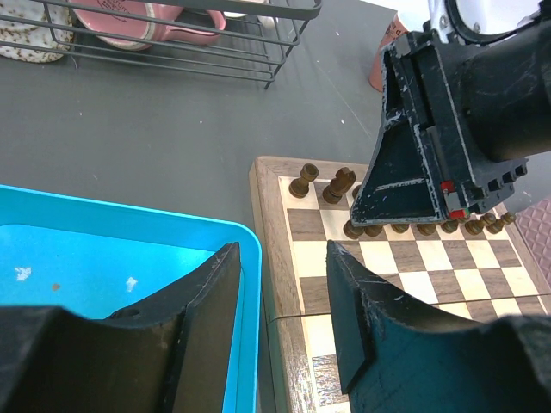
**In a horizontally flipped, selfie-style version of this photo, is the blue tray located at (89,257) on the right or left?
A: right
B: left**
A

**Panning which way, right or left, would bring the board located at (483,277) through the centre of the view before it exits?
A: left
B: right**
B

